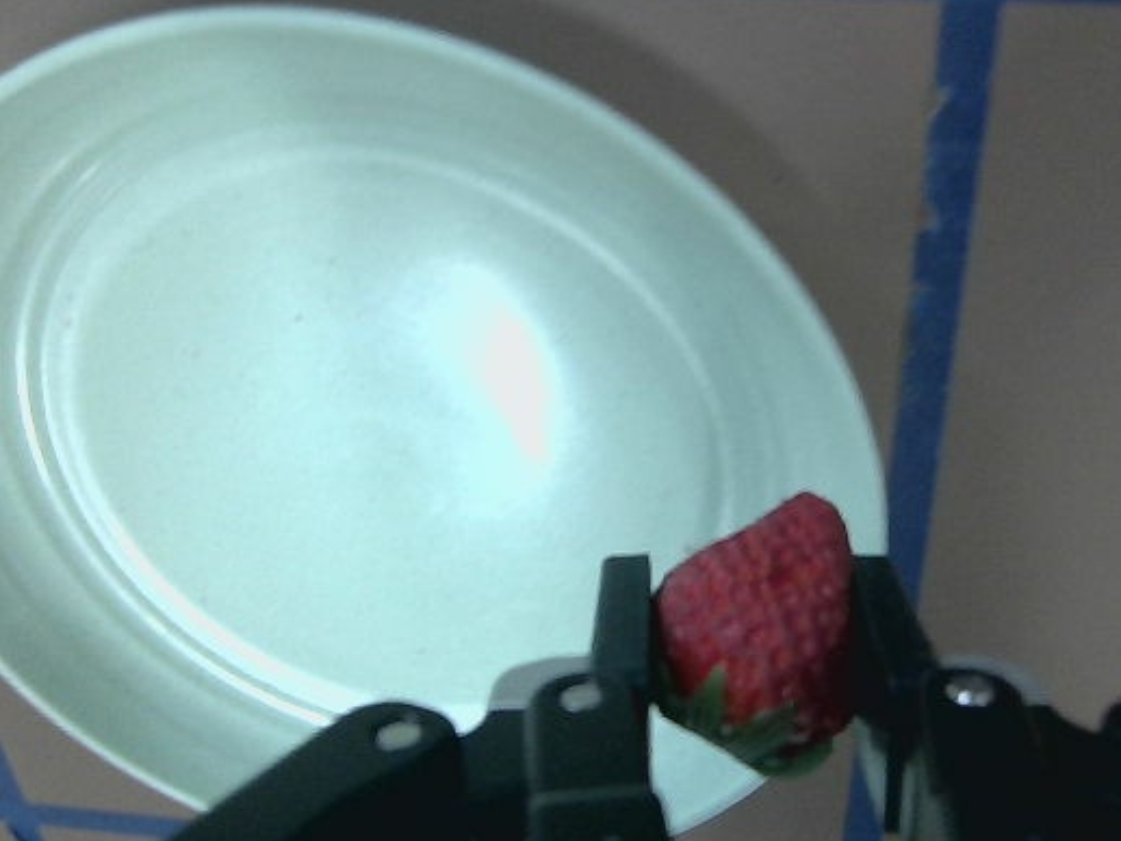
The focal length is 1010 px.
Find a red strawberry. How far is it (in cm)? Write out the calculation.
Location: (753, 614)
Endpoints: (753, 523), (753, 766)
Size in the image = 766 - 523 = 243 px
Physical size: about 3.3 cm
Distance from the camera = focal length * physical size / size in the image = 1010 * 3.3 / 243 = 13.7 cm
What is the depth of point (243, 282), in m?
0.195
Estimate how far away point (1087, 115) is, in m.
0.173
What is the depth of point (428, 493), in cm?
21.5
